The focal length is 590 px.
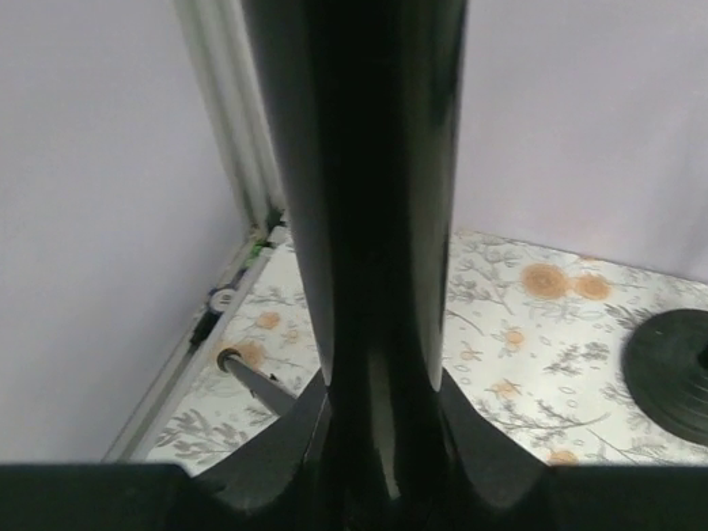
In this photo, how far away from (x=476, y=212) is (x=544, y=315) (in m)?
0.113

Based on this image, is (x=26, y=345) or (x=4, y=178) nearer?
(x=4, y=178)

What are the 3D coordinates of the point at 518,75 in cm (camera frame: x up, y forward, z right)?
(13.3, 40.7, 11.6)

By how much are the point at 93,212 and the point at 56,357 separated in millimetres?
97

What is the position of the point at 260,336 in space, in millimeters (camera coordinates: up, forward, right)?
(-58, 479, -75)

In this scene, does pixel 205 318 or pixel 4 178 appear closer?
pixel 4 178

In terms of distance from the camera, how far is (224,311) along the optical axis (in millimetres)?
502

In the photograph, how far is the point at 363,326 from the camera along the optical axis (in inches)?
3.04

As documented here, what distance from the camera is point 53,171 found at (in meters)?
0.358

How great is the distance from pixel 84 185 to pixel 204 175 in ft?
0.438

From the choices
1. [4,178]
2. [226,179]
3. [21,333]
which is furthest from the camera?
[226,179]

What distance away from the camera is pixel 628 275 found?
48.5 centimetres

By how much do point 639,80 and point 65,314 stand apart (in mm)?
404

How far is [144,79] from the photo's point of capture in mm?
413

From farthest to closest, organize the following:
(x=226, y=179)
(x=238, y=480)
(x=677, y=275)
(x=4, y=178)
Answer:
(x=226, y=179) → (x=677, y=275) → (x=4, y=178) → (x=238, y=480)

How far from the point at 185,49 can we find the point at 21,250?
0.192 m

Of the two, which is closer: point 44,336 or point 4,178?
point 4,178

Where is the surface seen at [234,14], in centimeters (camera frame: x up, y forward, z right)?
(18.7, 45.1, -8.8)

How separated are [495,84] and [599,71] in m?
0.072

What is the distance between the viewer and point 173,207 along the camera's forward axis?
18.66 inches

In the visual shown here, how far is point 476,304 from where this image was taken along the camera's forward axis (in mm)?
480

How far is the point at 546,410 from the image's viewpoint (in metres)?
0.412

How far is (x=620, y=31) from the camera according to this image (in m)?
0.356
